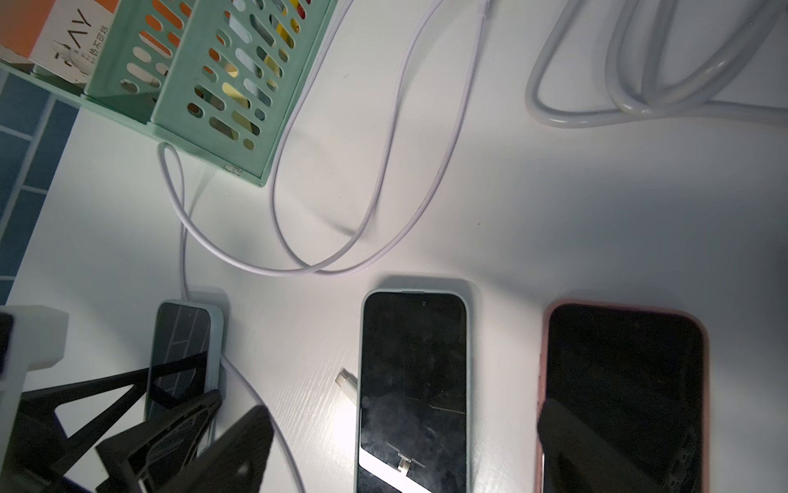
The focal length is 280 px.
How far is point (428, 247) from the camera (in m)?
0.199
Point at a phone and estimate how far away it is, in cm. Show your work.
Pixel: (411, 418)
Opposite edges: (358, 391), (469, 392)
Size in the image = √((469 − 358)² + (392 − 391)²) = 111 px
Actual size ≈ 7.5 cm
Depth = focal length × actual size ÷ size in the image = 280 × 7.5 ÷ 111 = 18.9 cm
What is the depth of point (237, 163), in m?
0.220
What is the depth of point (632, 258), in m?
0.161
